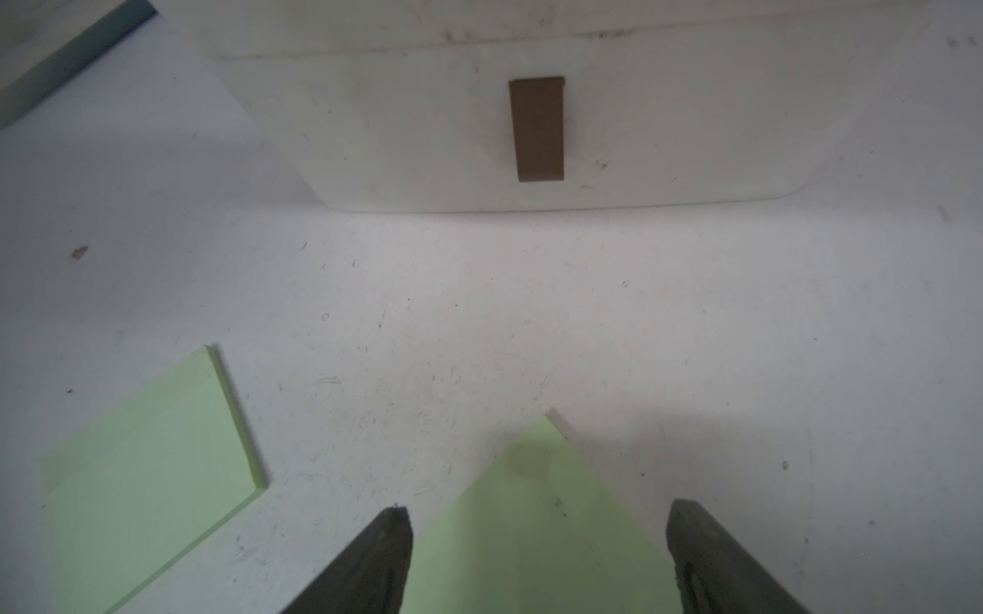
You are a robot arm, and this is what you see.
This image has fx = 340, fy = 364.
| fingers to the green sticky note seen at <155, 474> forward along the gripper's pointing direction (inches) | 1.5 |
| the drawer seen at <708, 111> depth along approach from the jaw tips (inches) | 3.1 |
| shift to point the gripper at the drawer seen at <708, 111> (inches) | right: 2.6 and up: 3.7 |
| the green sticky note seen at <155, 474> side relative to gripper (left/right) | left |
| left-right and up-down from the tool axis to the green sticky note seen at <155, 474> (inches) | left: 6.1 and down: 1.3 |
